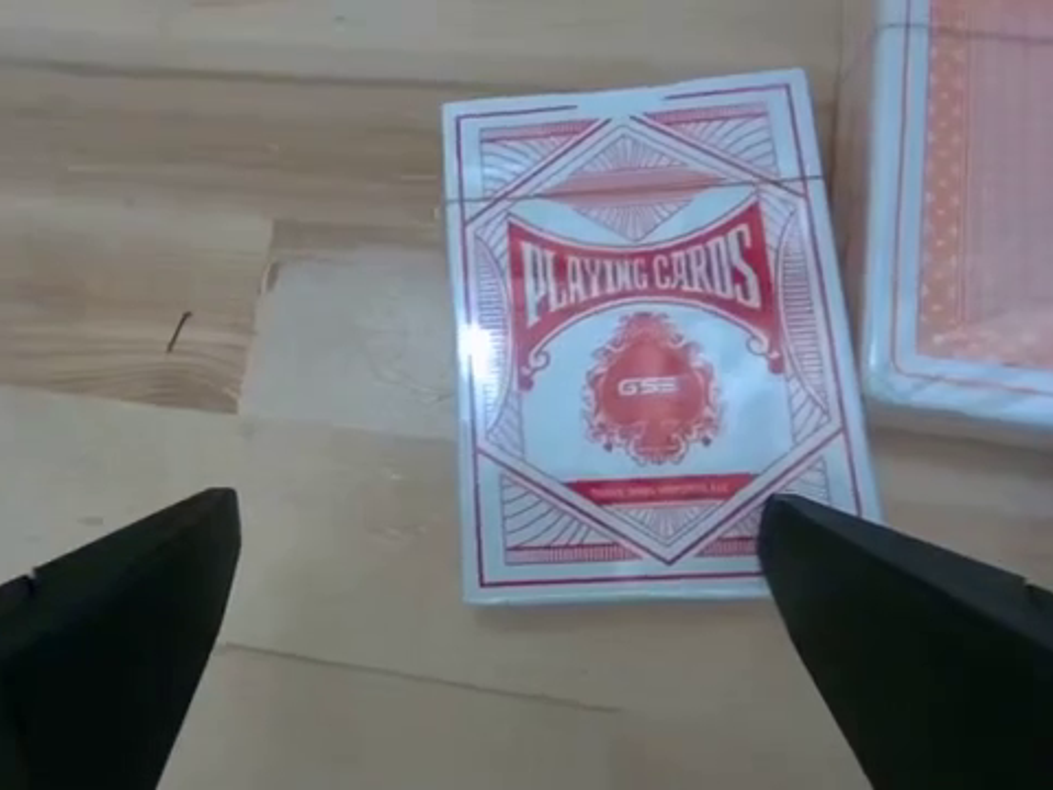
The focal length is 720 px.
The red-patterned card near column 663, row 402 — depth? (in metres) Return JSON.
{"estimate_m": 0.118}
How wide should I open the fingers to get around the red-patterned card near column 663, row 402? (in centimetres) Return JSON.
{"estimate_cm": 6.5}
